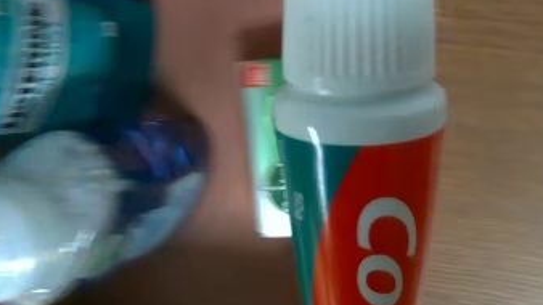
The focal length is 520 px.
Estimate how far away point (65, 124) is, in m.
0.24
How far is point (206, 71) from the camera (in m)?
0.28
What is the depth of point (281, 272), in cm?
29.4
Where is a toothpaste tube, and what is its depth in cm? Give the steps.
Location: (360, 101)
Endpoints: (289, 199), (432, 199)
Apparent size = 432 - 289 = 143 px
Real size ≈ 1.8 cm
Distance = focal length * real size / apparent size = 520 * 1.8 / 143 = 6.5 cm
